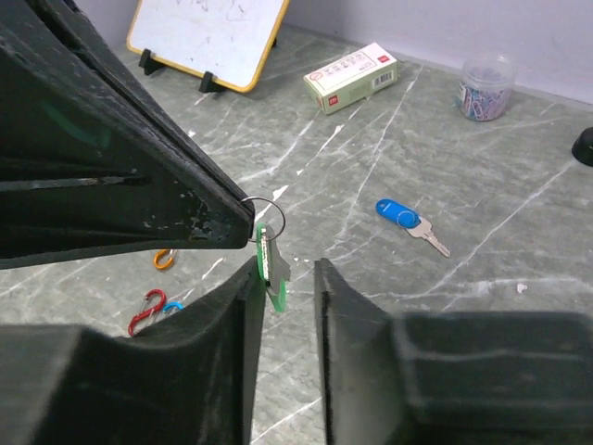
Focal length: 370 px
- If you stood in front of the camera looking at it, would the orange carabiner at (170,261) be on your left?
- no
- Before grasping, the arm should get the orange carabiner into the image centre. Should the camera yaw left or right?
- left
